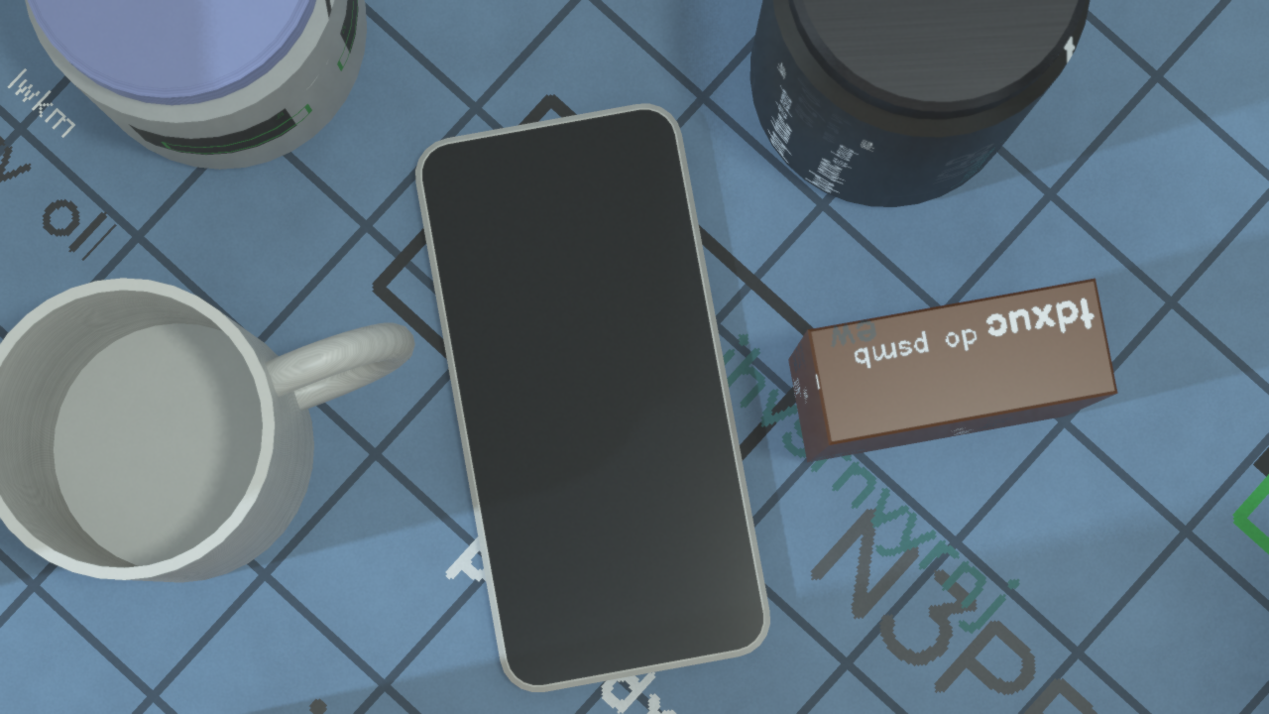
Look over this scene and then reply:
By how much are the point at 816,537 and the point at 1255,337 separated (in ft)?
0.451

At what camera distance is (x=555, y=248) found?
81.0cm

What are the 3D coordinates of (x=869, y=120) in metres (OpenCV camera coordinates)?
(0.057, -0.057, 0.691)

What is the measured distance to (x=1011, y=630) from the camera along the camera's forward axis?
80.9 centimetres

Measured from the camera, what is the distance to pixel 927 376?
72.4 centimetres

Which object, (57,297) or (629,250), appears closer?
(57,297)

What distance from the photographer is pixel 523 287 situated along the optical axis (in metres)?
0.809

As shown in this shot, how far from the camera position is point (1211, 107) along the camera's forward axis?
82.2 centimetres

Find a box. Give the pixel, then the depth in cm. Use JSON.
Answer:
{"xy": [951, 370], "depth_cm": 72.4}

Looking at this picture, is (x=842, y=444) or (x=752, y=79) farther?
(x=752, y=79)

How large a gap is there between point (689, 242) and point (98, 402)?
173 millimetres

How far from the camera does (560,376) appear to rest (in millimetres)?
807

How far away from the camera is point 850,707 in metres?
0.807

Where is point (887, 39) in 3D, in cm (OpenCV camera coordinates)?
(5.9, -7.4, 67.3)

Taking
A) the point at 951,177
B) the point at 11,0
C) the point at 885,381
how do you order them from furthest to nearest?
the point at 11,0 > the point at 951,177 > the point at 885,381

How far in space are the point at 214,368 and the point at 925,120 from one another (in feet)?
0.764

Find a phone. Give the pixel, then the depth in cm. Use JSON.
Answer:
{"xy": [592, 398], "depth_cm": 80.7}

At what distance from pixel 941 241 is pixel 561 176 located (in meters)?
0.110

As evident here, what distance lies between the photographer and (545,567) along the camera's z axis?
80.2cm
